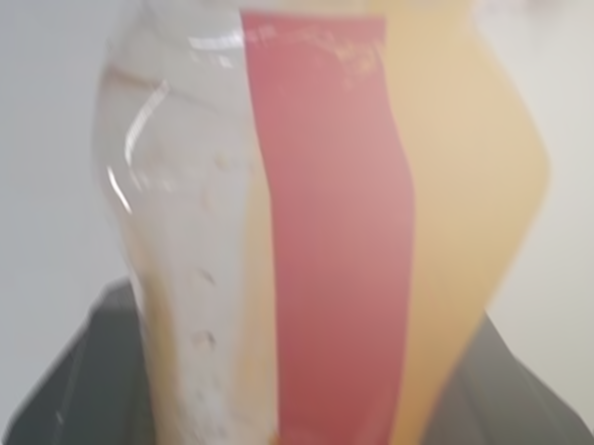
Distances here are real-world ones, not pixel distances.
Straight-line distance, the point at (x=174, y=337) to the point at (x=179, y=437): 0.012 metres.
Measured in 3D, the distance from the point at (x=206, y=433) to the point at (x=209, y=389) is 0.006 metres.
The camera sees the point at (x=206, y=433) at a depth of 0.068 metres.
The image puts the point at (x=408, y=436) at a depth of 0.071 metres.
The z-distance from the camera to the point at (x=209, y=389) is 0.067 metres.
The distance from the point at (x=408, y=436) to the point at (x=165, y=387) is 0.028 metres.
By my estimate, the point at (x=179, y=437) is 0.069 metres from the camera.
